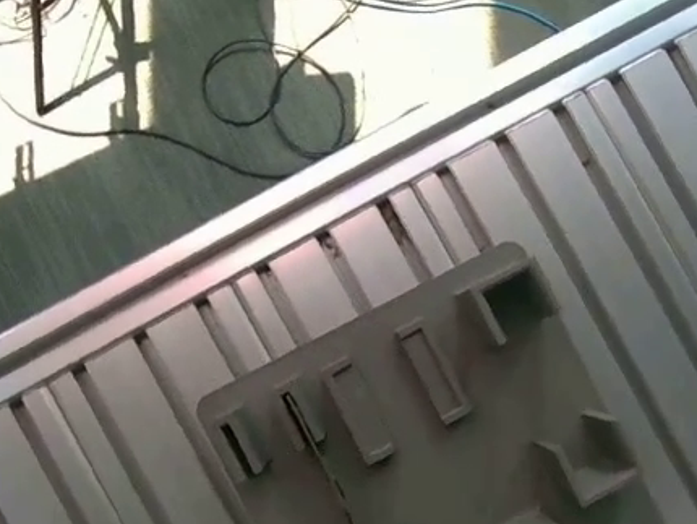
**Question:** I want to know how far point (503,289) is from the camera. (Unit: mm) A rough figure will do.
**Answer:** About 354 millimetres

**Question:** Which of point (551,382) or point (370,94) is the shorter distance from the camera?
**Answer:** Point (551,382)

**Question:** depth check: the grey holder tray @ (508,442) beyond point (21,150)? Return a boolean.
**Answer:** False

**Question:** I want to know how far point (493,335) is from the camera. (Unit: mm) A rough figure will do.
**Answer:** About 326 millimetres

**Question:** Work out which of point (208,156) and point (44,331) is closer to the camera.
**Answer:** Point (44,331)

**Question:** What's the distance between the grey holder tray @ (508,442) and point (551,382)? (Unit: mm) A rough figure will do.
**Answer:** About 42 millimetres

